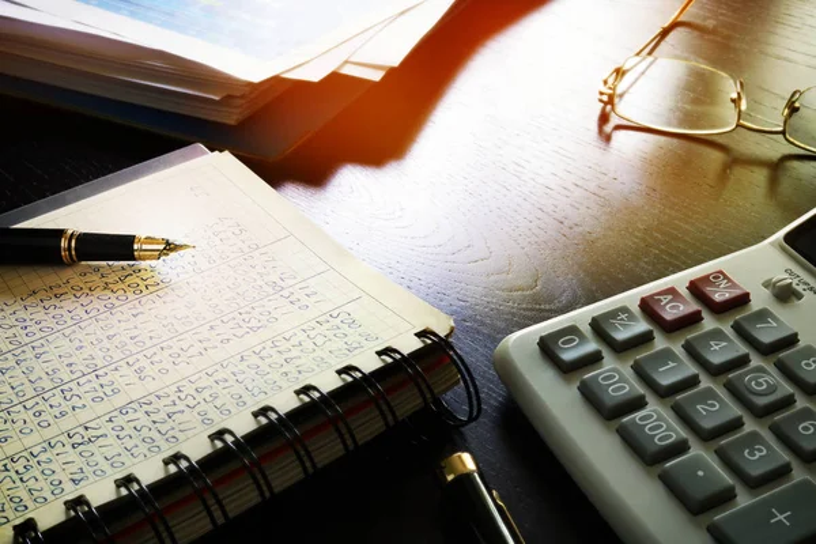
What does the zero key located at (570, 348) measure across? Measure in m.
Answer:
0.014 m or so.
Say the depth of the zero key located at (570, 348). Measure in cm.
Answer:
The zero key located at (570, 348) sits about 26.3 cm away.
